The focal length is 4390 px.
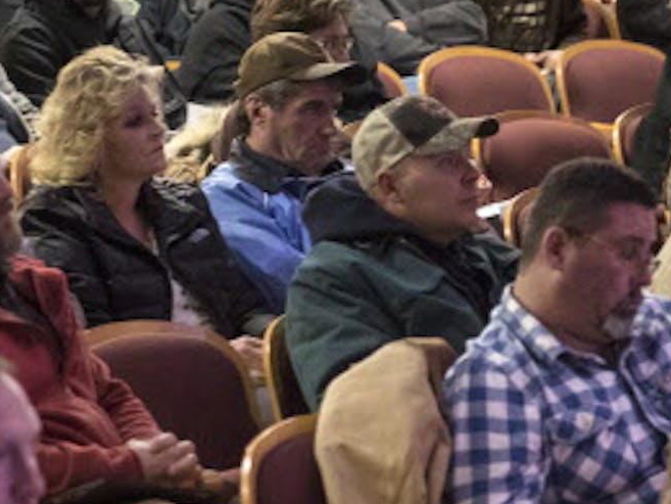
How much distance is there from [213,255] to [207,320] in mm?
123

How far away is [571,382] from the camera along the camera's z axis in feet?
19.0

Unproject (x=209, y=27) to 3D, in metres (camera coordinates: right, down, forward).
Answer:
(-0.30, -0.53, 10.35)

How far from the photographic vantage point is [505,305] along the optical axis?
5.95 m

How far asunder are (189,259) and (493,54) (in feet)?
10.2

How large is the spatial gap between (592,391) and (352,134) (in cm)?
331

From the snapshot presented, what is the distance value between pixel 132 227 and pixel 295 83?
27.7 inches

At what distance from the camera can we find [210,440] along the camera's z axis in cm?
660

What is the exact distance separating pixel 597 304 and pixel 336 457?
0.55 m

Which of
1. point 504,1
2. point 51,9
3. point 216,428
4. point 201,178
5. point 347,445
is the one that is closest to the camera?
point 347,445

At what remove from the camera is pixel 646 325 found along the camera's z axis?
6.08 m

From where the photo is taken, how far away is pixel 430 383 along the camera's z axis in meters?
5.66

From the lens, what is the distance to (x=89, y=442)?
236 inches

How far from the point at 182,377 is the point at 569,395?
92cm

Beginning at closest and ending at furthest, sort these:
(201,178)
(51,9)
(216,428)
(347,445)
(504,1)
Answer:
(347,445), (216,428), (201,178), (51,9), (504,1)

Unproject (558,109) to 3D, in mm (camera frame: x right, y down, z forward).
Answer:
(558, -356, 10998)

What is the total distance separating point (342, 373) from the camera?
5.99 meters

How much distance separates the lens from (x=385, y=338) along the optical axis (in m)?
6.37

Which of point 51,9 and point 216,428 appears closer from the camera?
point 216,428

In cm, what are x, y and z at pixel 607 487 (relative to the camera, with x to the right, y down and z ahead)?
(36, 31, 578)

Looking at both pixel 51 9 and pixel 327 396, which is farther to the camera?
pixel 51 9

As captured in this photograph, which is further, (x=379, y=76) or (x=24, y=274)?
(x=379, y=76)

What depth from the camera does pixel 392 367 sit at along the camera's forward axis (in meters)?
5.64
